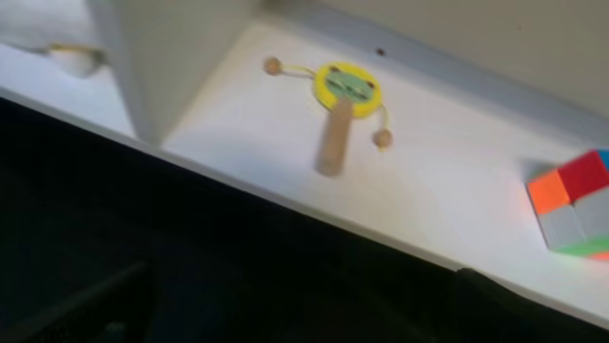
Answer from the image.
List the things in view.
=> In view are a yellow and green rattle drum, part of a colorful cube, a white shelf with a divider, and a blurry whitish object at the left.
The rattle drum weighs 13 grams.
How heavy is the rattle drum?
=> The rattle drum weighs 13 grams.
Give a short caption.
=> Toys sit on a white shelf above a dark area.
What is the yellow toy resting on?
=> The yellow toy is resting on a white shelf.
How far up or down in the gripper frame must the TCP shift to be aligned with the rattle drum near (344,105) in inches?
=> I'd say 0.6 inches up.
